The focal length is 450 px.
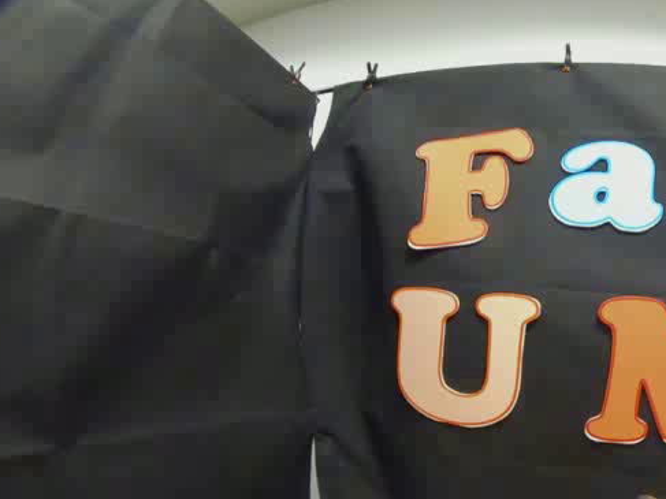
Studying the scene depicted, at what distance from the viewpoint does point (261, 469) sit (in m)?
0.878

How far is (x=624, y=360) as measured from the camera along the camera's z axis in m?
0.608

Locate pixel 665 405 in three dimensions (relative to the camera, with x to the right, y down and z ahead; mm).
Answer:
(547, 298, 534)

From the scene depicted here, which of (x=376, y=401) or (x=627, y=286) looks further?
(x=376, y=401)

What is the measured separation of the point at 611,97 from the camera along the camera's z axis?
0.785 metres

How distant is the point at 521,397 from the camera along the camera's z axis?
0.722 meters

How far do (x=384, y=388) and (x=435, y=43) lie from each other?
3.670 ft

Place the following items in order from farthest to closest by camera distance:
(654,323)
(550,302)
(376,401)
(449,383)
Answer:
(376,401)
(449,383)
(550,302)
(654,323)

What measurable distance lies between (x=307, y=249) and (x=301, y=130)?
39.4cm

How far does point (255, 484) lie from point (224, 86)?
3.335 feet

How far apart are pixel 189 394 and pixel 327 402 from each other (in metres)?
0.396

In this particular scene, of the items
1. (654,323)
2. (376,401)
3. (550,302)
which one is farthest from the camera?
(376,401)

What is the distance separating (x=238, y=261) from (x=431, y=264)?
1.425ft

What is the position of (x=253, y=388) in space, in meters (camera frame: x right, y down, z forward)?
(-0.197, 0.331, 0.935)

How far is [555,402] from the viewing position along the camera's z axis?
675 millimetres

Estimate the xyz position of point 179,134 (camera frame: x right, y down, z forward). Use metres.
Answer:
(-0.353, -0.279, 0.883)

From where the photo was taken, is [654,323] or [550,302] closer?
[654,323]

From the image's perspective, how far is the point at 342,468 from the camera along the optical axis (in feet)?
3.313

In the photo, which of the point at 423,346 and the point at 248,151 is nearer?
the point at 423,346

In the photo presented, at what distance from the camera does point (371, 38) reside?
1364 millimetres

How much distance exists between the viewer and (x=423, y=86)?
1.143 m

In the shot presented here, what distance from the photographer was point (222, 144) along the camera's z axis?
98.5 cm

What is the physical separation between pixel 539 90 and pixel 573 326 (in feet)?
2.116
